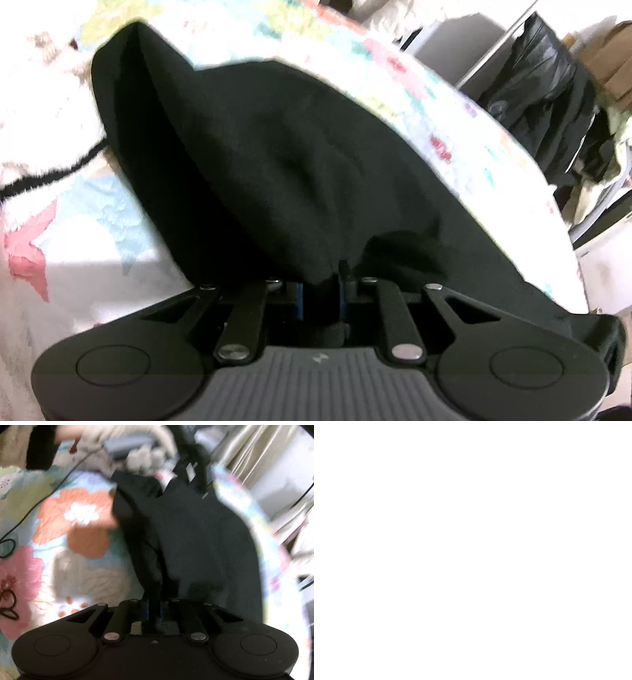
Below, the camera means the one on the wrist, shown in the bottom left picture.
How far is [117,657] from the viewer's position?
46 mm

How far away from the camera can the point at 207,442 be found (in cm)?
83.5

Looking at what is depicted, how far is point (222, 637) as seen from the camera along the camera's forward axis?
5.4 centimetres

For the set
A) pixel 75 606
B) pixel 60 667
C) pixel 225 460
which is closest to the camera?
pixel 60 667

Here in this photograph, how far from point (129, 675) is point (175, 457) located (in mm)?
243

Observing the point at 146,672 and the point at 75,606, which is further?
the point at 75,606

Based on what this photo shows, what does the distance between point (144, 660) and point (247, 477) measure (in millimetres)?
1395

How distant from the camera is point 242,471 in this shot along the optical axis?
844 mm

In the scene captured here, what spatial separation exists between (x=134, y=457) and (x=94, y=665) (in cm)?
23.1

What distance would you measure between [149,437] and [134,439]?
2.2 cm

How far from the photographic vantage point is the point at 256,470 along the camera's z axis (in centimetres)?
82.7

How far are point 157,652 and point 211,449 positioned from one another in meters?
1.375

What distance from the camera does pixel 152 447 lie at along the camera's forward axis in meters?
0.165

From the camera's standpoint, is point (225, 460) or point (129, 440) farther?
point (225, 460)

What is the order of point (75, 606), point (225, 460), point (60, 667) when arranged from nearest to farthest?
point (60, 667) → point (75, 606) → point (225, 460)

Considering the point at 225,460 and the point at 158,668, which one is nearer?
the point at 158,668

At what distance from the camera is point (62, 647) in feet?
0.143

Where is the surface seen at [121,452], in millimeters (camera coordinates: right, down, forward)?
(-46, -153, 161)

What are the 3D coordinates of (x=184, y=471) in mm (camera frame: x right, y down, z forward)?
(50, -146, 201)

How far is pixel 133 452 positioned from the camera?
16.6 centimetres

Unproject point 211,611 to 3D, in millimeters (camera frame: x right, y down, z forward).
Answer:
(33, 29, 77)

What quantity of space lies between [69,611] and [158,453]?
0.235 meters

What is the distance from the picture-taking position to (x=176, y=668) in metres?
0.040
